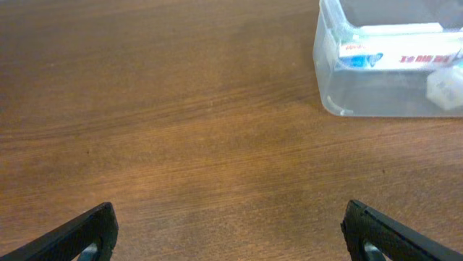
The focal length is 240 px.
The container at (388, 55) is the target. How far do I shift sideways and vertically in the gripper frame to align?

The gripper should go 160 mm right and 37 mm up.

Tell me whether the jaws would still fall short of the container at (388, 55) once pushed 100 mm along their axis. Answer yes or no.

yes

